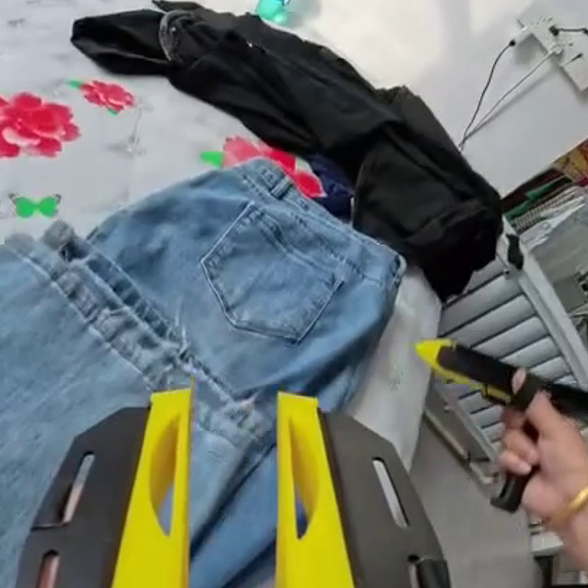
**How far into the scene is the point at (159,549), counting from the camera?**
around 6.2 cm

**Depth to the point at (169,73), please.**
around 66.0 cm

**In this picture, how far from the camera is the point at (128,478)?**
around 7.8 cm

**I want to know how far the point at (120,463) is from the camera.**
around 8.1 cm

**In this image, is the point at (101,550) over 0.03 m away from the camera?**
yes

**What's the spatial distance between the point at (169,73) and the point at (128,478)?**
around 74.6 cm

